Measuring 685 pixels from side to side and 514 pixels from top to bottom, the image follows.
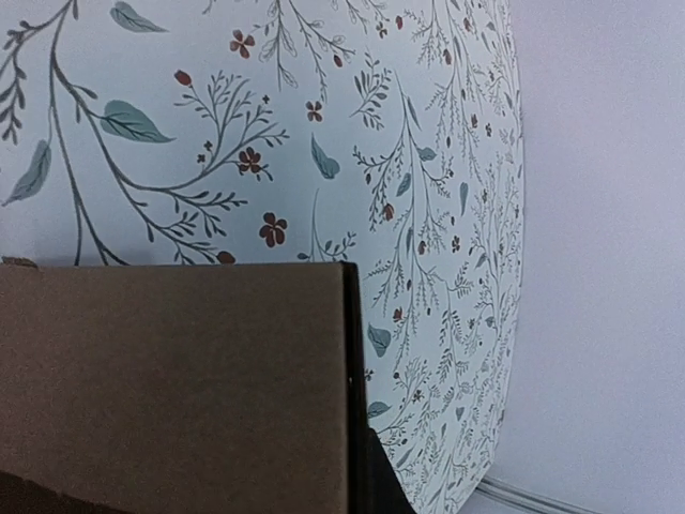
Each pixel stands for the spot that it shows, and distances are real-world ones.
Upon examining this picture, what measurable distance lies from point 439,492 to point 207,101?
0.507m

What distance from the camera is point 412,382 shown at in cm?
30.1

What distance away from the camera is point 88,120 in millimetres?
107

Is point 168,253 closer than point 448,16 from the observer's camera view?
Yes

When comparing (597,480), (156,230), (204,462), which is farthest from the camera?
(597,480)

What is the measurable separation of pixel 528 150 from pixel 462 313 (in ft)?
0.893

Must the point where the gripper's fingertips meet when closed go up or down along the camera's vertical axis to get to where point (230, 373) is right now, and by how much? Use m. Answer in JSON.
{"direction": "up", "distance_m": 0.034}

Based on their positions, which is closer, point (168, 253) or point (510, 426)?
point (168, 253)

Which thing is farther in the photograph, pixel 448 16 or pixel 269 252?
pixel 448 16

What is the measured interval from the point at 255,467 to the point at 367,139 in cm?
20.7

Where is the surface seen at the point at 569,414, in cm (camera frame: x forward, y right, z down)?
(48.7, 37.5, 26.6)

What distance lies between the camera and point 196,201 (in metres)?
0.147

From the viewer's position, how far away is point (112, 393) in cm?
5.0

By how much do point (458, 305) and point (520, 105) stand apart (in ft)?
1.023

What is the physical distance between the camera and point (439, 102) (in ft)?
0.919

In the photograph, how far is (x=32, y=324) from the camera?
63 millimetres

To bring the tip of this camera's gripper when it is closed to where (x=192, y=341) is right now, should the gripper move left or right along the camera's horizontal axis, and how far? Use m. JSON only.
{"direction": "left", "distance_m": 0.029}

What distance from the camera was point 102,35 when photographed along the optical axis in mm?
103

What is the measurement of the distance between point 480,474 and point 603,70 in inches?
26.83

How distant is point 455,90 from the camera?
300 mm

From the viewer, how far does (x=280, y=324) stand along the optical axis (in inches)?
2.57

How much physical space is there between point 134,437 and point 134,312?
0.033 meters

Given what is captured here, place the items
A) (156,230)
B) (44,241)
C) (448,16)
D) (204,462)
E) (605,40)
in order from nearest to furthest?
(204,462) < (44,241) < (156,230) < (448,16) < (605,40)

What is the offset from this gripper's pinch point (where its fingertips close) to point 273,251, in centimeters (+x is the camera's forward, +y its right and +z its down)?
(8.7, -3.6, -5.5)

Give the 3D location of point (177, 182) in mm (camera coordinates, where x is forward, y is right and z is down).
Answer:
(139, -69, -30)

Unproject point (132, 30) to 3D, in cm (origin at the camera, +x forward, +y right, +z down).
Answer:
(11.1, -8.6, -9.0)

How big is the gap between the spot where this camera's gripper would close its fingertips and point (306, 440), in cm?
5.6
